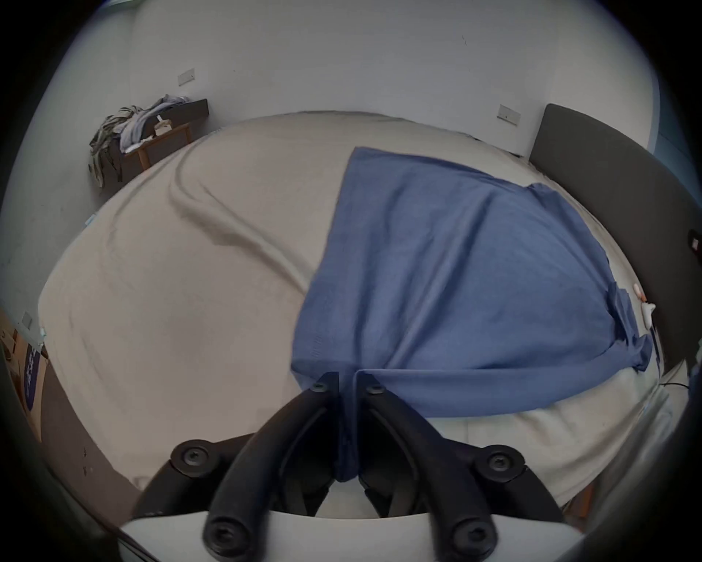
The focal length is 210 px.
Between the point at <325, 115> and the point at <279, 221>, the greater distance from the camera belongs to the point at <325, 115>.
Between the point at <189, 350> and the point at <307, 262>, the greater distance from the camera belongs to the point at <307, 262>.
Between the point at <178, 268> and the point at <262, 319>, the greater distance from the camera belongs to the point at <178, 268>.
In camera coordinates, the point at <408, 220> has a depth of 22.7 cm.
The point at <279, 221> lies at a distance from the point at <262, 319> of about 12.5 cm.
